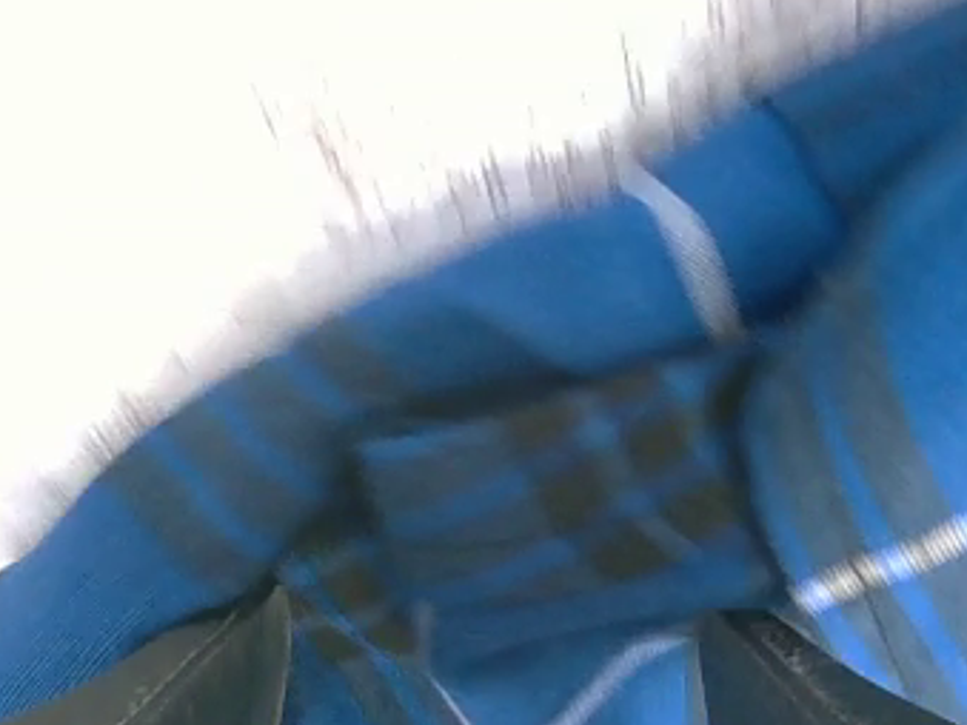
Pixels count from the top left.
Query: Distance the end effector must still advance to draw level with the plaid cloth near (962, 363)? Use centimetres.
Result: 1.5 cm.
Query: For the plaid cloth, what's the left/right correction for the gripper?
a: left by 5.7 cm
b: right by 5.7 cm
Result: b: right by 5.7 cm
